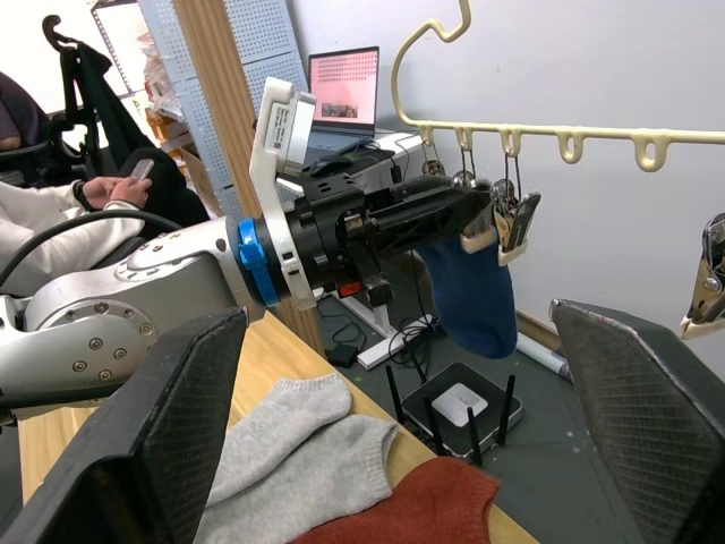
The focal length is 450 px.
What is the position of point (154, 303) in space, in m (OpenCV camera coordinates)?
(-0.097, 0.016, 0.205)

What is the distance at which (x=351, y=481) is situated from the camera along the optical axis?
35.8 cm

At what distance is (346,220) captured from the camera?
0.22 metres

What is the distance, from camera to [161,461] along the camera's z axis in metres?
0.06

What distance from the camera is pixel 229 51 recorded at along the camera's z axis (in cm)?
45.6

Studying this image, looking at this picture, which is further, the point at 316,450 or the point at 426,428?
the point at 426,428

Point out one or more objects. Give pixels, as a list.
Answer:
- seated person (44, 205)
- blue sock (471, 290)

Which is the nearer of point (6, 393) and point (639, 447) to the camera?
point (639, 447)

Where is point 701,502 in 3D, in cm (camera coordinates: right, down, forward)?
(4.8, 3.3, 6.1)

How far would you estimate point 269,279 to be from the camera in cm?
23.1

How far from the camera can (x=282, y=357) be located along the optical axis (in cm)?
51.8

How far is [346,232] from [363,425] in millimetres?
238

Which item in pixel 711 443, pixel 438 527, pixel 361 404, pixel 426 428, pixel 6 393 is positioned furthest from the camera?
pixel 426 428

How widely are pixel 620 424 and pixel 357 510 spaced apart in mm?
308

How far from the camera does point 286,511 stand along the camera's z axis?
344mm

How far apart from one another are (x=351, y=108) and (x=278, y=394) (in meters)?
0.99

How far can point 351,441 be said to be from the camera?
1.280 ft
